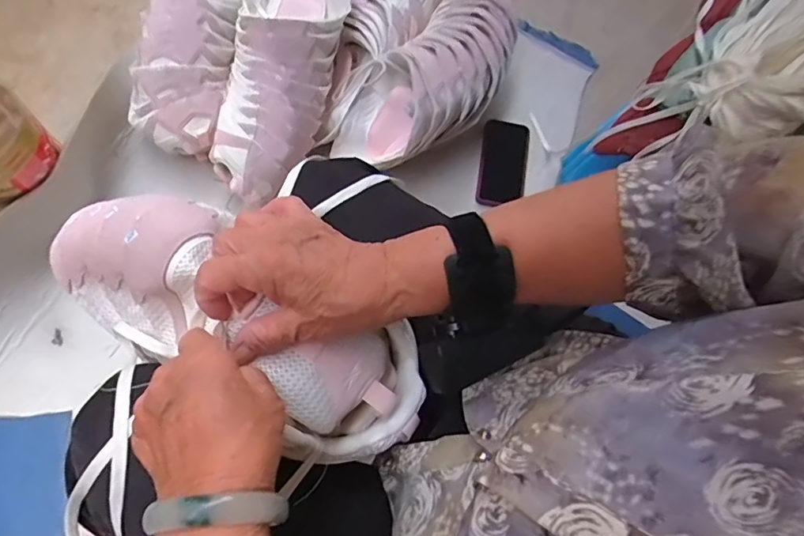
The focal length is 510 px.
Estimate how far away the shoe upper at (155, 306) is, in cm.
35.4
